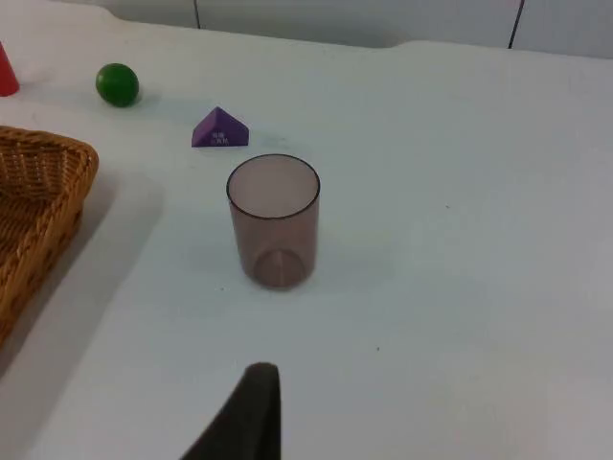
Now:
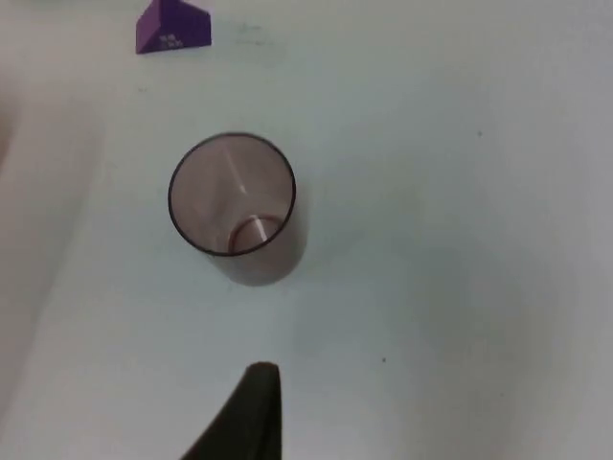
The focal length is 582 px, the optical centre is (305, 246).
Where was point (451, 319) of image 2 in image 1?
[435, 326]
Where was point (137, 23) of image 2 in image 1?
[194, 130]
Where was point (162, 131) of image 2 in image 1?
[206, 194]
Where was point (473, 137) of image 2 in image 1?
[445, 209]
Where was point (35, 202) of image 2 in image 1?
[98, 235]
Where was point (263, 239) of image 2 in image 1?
[281, 266]
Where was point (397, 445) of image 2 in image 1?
[393, 418]
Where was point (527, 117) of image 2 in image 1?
[484, 199]
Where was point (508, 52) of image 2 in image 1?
[467, 161]
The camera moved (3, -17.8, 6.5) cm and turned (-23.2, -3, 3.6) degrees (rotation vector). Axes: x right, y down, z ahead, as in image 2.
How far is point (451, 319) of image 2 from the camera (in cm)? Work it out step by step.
In image 1: (435, 326)
Lens distortion: small
Corrected for the turn = (435, 326) rotated by (23.2, 3, -3.6) degrees = (470, 76)
Disparity in y = 76 − 319 = -243 px
Pixels from centre = 76 − 246 = -170 px
Depth = (focal length × move down − pixels from centre × move ahead) ÷ disparity = (582 × (-17.8) − (-170) × 6.5) ÷ (-243) = (-10359.6 − (-1105)) ÷ (-243) = -9254.6 ÷ (-243) = 38.1 cm
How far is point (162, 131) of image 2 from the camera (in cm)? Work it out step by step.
In image 1: (206, 194)
Lens distortion: small
Corrected for the turn = (206, 194) rotated by (23.2, 3, -3.6) degrees = (215, -59)
Disparity in y = -59 − 131 = -190 px
Pixels from centre = -59 − 246 = -305 px
Depth = (focal length × move down − pixels from centre × move ahead) ÷ disparity = (582 × (-17.8) − (-305) × 6.5) ÷ (-190) = (-10359.6 − (-1982.5)) ÷ (-190) = -8377.1 ÷ (-190) = 44.1 cm
